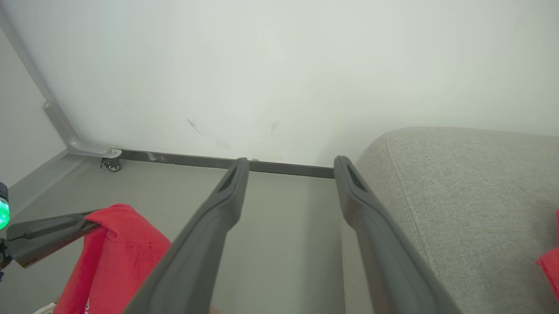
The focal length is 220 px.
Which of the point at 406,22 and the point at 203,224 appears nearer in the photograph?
the point at 203,224

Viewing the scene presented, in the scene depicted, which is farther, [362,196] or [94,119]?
[94,119]

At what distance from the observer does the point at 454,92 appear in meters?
0.502

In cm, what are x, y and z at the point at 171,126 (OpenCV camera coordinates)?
(-35.1, -9.4, 69.4)

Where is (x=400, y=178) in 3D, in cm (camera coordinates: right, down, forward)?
(15.5, 3.0, 27.4)

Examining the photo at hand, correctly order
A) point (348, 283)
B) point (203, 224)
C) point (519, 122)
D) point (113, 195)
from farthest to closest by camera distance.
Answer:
1. point (113, 195)
2. point (519, 122)
3. point (348, 283)
4. point (203, 224)

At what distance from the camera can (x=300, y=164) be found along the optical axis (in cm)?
71.5

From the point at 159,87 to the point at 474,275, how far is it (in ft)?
2.398

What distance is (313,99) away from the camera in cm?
56.7

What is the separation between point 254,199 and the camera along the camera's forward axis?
665mm

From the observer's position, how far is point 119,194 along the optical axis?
683mm

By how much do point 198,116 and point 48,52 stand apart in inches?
18.41

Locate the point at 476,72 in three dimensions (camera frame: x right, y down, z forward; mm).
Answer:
(442, -188, 466)

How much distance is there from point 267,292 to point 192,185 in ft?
1.348

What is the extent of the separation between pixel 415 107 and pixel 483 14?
218mm

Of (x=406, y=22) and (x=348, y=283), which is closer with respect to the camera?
(x=348, y=283)

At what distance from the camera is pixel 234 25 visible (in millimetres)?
482

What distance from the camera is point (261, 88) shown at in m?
0.569

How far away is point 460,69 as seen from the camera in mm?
469

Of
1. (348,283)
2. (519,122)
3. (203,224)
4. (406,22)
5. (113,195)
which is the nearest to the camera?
(203,224)

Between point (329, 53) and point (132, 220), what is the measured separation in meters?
0.487

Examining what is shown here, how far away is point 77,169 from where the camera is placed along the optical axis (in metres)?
0.770

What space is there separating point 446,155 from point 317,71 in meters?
0.344
